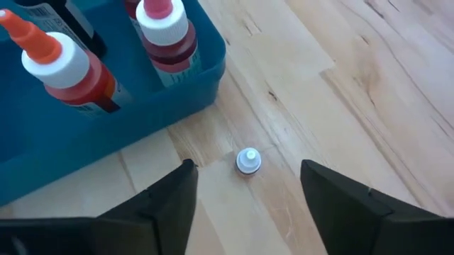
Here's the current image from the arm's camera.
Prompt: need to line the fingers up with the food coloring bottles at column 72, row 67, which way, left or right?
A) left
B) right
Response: A

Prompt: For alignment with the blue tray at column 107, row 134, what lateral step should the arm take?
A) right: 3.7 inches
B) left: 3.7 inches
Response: B

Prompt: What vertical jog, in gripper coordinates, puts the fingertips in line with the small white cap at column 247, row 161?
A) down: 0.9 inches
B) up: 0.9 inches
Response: A

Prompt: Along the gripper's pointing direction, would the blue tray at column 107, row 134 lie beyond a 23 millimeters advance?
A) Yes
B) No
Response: A

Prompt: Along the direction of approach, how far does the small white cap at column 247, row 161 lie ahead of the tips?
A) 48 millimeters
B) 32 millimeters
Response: A

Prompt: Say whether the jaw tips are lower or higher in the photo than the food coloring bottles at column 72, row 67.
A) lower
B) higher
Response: A

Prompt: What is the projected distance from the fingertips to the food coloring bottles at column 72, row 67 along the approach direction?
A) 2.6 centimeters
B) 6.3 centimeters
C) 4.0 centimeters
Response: A

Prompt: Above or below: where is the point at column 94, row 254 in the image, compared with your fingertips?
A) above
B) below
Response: B

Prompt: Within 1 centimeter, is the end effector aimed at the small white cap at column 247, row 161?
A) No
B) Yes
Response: A

